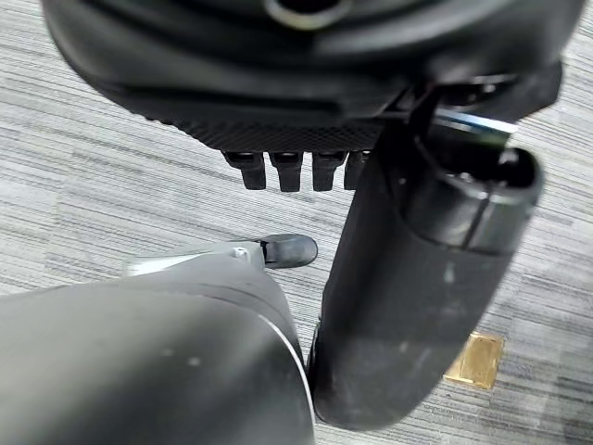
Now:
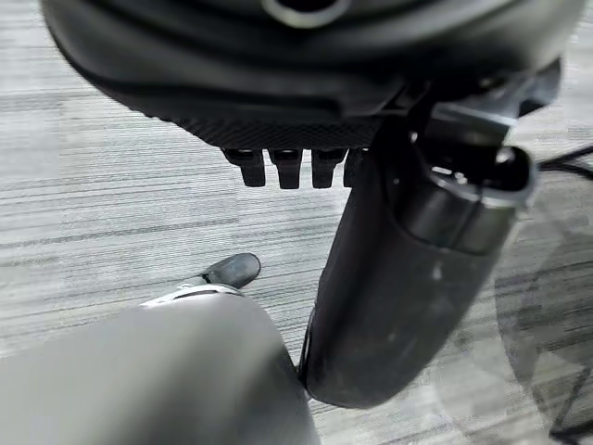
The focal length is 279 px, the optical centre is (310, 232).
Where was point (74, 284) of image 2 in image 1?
[147, 201]
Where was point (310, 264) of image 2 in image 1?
hidden
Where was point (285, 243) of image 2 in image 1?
hidden
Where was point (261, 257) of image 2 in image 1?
[320, 246]
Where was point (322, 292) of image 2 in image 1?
on the gripper
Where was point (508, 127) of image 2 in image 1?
on the gripper
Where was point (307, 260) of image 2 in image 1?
hidden
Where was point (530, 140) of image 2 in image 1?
out of view
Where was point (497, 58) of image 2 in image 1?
on the gripper
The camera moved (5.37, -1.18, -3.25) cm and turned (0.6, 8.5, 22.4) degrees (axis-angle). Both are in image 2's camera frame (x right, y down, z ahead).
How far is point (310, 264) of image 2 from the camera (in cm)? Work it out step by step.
In image 1: hidden, so can't triangulate
Depth: about 62.8 cm
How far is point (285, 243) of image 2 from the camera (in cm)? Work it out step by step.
In image 1: hidden, so can't triangulate
Depth: about 62.0 cm
